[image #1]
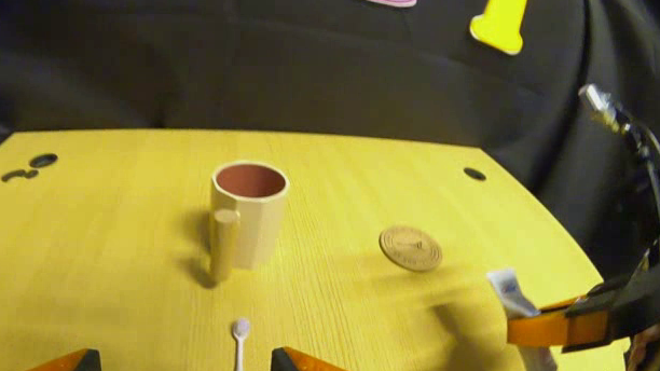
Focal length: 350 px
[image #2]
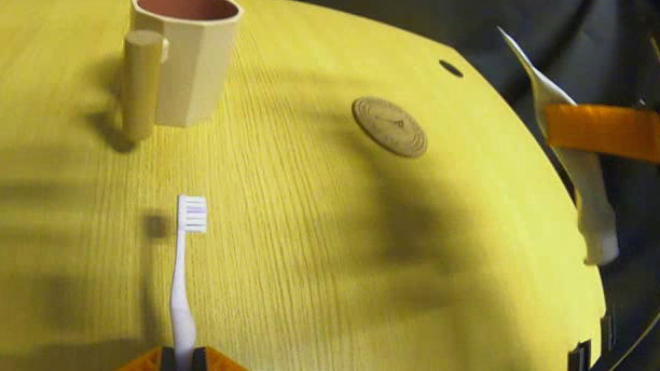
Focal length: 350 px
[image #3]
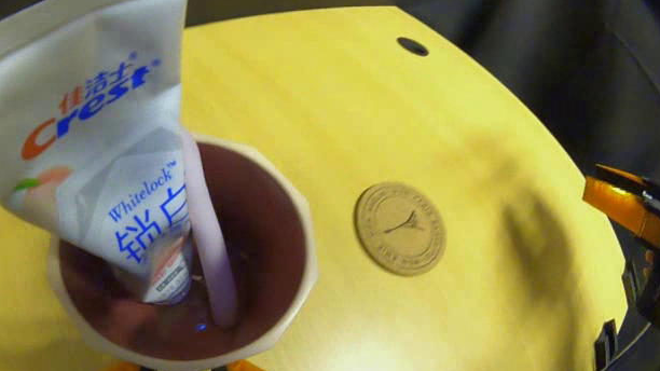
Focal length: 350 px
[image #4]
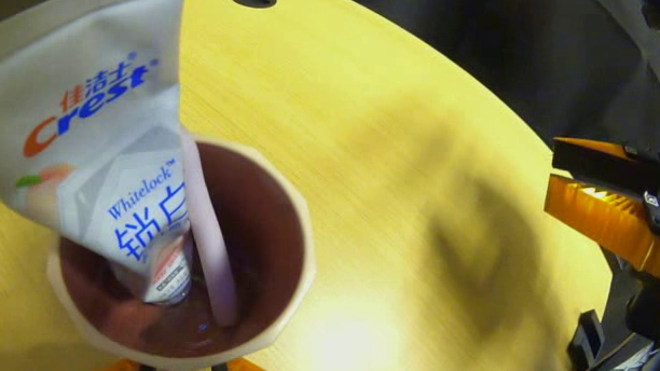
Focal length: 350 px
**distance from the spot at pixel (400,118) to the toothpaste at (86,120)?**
31.0 centimetres.

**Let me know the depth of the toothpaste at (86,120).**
4.5 centimetres.

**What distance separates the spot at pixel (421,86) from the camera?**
37.4 centimetres.

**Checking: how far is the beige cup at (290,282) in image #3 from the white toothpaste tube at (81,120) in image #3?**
7.2 centimetres.

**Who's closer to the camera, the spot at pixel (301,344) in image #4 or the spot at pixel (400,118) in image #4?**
The spot at pixel (301,344) in image #4.

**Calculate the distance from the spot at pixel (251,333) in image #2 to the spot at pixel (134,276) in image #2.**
7.6 centimetres.

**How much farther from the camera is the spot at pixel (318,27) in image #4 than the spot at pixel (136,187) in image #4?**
31.8 centimetres.

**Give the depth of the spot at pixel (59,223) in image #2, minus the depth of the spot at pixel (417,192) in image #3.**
-17.7 centimetres.

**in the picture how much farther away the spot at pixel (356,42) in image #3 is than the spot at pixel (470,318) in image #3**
19.6 centimetres.

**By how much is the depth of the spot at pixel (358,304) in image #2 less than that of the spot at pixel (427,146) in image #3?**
16.4 centimetres.

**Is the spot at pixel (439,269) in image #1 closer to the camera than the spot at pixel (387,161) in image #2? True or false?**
False.

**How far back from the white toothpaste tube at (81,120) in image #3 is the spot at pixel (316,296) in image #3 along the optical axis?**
19.2 centimetres.

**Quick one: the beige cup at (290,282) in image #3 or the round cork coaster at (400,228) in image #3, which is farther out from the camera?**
The round cork coaster.

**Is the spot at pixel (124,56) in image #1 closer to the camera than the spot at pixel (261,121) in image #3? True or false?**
False.

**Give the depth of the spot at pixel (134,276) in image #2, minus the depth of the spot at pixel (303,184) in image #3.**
-12.8 centimetres.

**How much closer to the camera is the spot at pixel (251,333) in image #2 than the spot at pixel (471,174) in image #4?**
15.0 centimetres.

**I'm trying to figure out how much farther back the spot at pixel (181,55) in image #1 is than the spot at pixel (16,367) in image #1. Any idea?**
33.9 centimetres.

